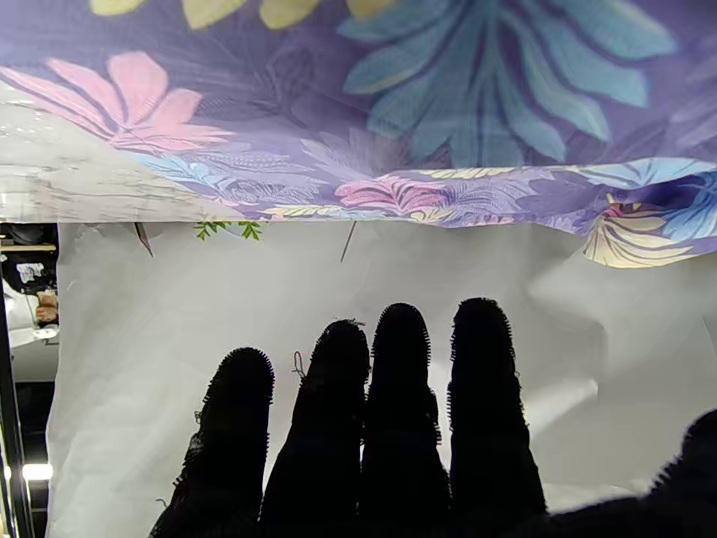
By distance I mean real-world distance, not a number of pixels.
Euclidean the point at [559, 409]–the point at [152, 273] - 771 mm
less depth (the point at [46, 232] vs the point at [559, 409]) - the point at [46, 232]
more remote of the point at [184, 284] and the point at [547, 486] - the point at [547, 486]
